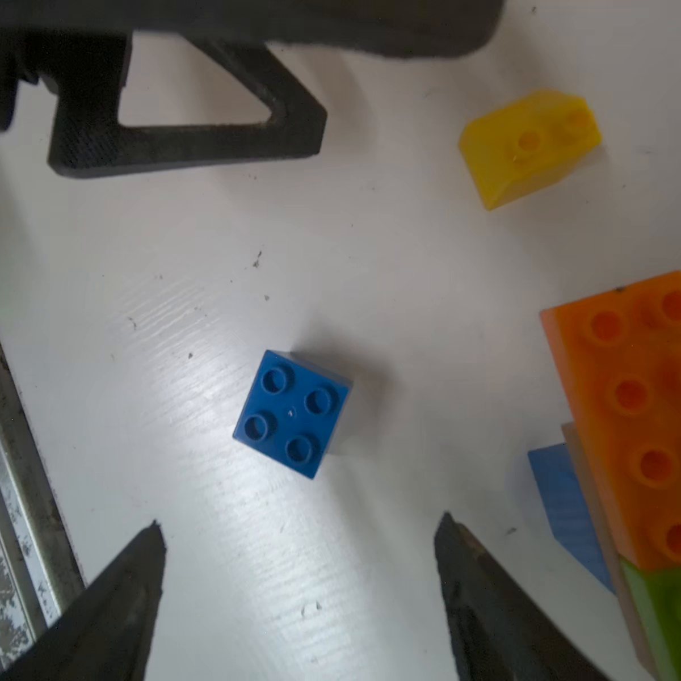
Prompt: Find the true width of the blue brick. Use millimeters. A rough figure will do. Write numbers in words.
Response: thirty millimetres

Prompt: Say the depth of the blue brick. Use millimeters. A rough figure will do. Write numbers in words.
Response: one hundred twenty-six millimetres

